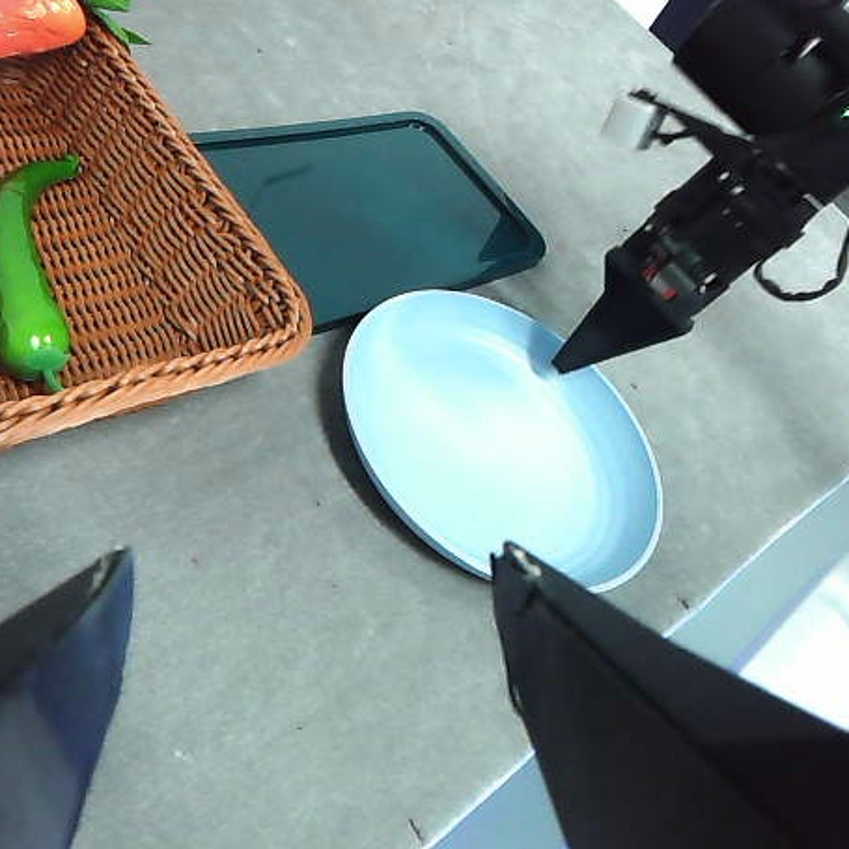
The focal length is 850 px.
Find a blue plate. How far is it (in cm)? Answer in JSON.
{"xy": [497, 439], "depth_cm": 48.7}
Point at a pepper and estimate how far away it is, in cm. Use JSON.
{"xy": [21, 280], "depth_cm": 36.7}
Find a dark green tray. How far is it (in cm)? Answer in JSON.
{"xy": [370, 208], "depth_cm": 56.7}
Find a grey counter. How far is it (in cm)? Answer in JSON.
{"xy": [226, 571], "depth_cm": 37.1}
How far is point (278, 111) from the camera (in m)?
0.599
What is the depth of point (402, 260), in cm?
54.7
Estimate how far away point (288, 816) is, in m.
0.322
